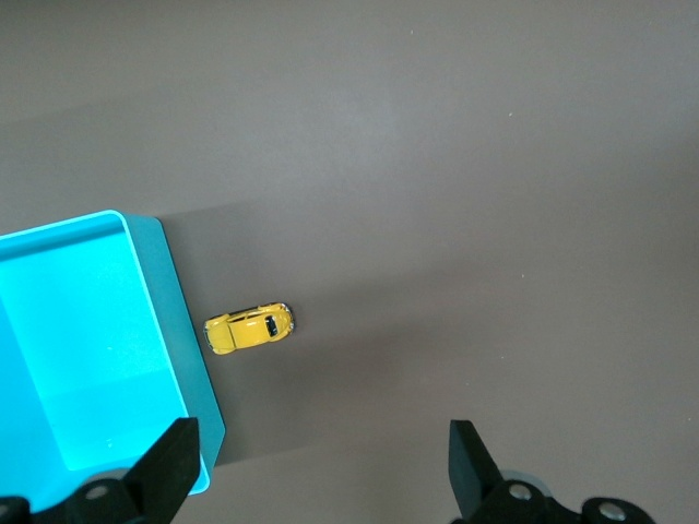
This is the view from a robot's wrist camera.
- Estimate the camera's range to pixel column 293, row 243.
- Seen from the camera, pixel column 293, row 243 lies at a depth of 0.523 m.
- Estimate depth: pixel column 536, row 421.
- The distance between the lens and pixel column 536, row 421 is 0.568 m.
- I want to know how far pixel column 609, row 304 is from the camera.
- The estimated depth of pixel column 609, row 304 from the camera is 0.544 m.
